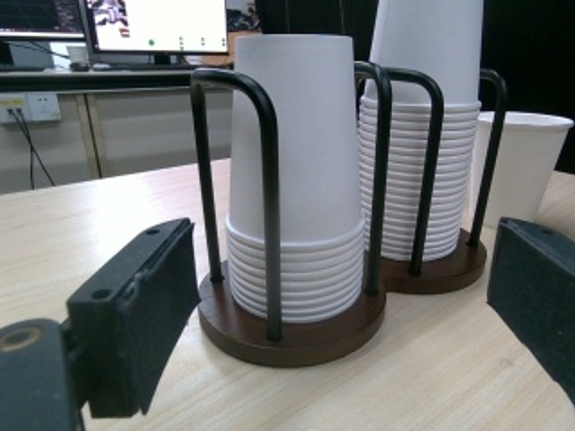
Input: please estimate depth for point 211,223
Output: 21.9 centimeters
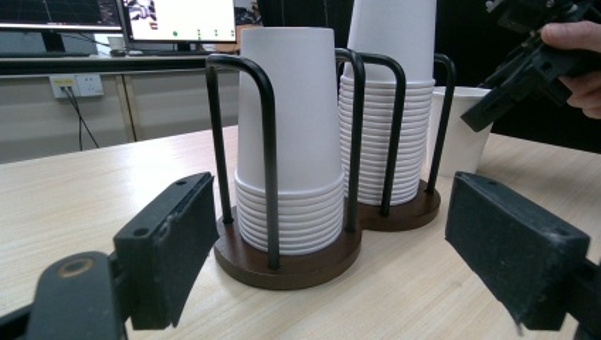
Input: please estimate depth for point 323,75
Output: 17.2 centimeters
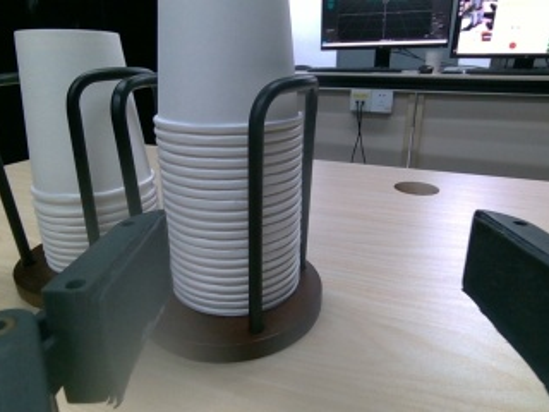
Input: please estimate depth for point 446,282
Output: 24.1 centimeters
